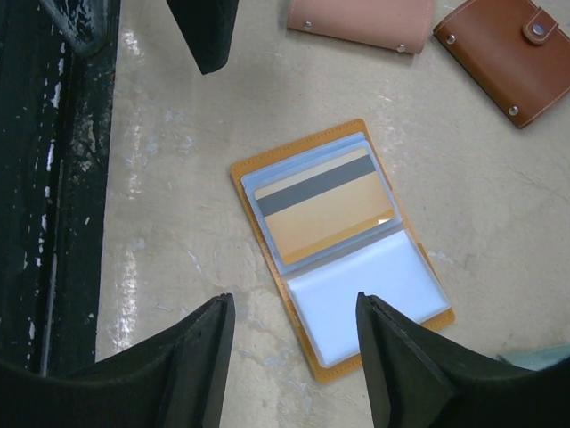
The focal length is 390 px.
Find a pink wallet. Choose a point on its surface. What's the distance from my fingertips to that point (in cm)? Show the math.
Where the fingertips would meet: pixel (294, 313), depth ≈ 14.6 cm
Pink wallet: pixel (362, 18), depth ≈ 28.5 cm
Forward = object depth - fingertip depth = 28.5 - 14.6 = 13.9 cm
Right of the fingertips ≈ 4.8 cm
Down from the fingertips ≈ -18.4 cm
Distance = sqrt(forward^2 + right^2 + down^2) = sqrt(13.9^2 + 4.8^2 + (-18.4)^2) = 23.6 cm
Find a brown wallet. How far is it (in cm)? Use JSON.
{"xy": [515, 58], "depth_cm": 29.3}
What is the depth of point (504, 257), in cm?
28.4
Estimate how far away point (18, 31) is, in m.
0.274
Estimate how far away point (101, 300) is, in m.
0.252
